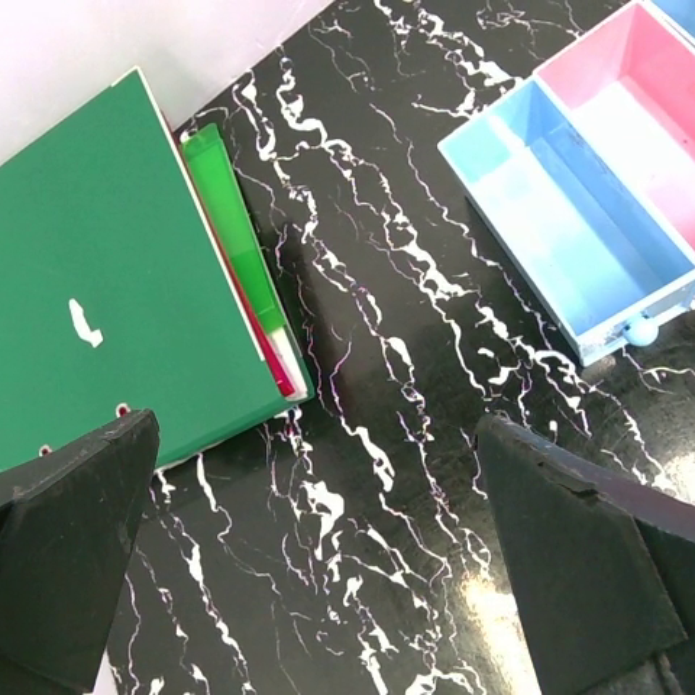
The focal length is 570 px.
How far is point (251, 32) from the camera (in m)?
0.54
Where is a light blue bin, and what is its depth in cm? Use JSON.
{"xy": [605, 264], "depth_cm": 38.4}
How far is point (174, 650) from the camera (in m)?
0.45
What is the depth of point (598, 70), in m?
0.39
